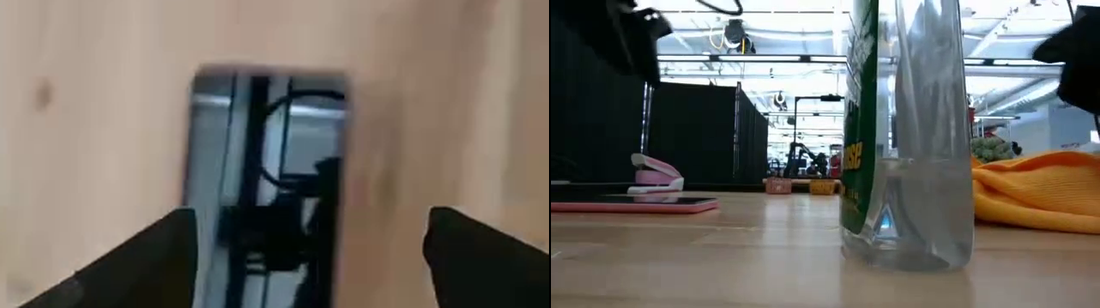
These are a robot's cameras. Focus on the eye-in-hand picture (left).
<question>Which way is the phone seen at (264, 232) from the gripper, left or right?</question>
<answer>Left.</answer>
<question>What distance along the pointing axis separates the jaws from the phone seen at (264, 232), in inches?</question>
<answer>About 4.4 inches.</answer>
